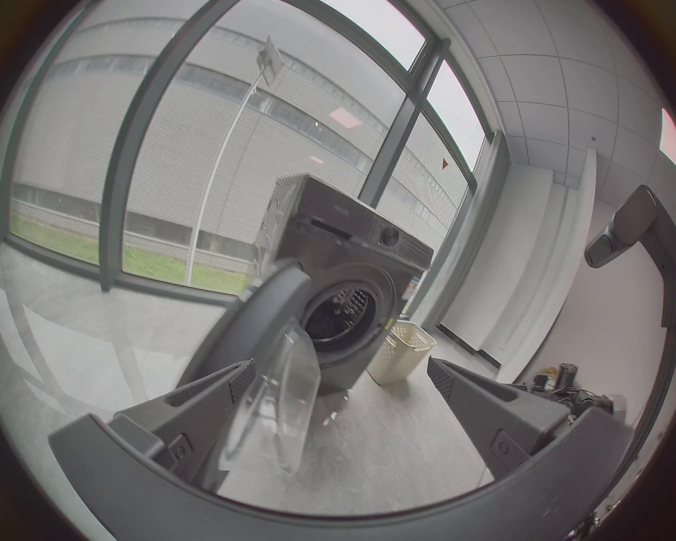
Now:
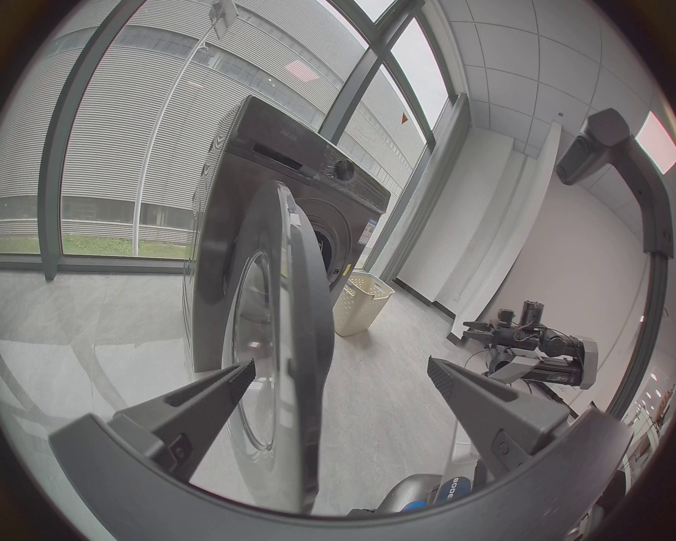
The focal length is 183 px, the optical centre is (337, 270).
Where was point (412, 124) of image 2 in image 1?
[453, 168]
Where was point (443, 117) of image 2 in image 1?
[482, 157]
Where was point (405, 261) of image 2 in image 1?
[449, 306]
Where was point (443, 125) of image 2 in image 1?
[482, 165]
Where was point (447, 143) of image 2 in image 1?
[488, 184]
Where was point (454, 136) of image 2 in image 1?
[494, 176]
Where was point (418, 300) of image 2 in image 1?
[462, 348]
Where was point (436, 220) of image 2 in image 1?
[482, 263]
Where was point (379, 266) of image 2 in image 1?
[422, 313]
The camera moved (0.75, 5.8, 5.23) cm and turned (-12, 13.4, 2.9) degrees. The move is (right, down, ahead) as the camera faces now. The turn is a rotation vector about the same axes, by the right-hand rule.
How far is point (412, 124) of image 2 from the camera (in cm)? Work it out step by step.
Same point in image 1: (453, 168)
Lens distortion: too large to triangulate
Estimated depth ≈ 155.2 cm
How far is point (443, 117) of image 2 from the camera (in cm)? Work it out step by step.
Same point in image 1: (482, 157)
Lens distortion: too large to triangulate
Estimated depth ≈ 173.5 cm
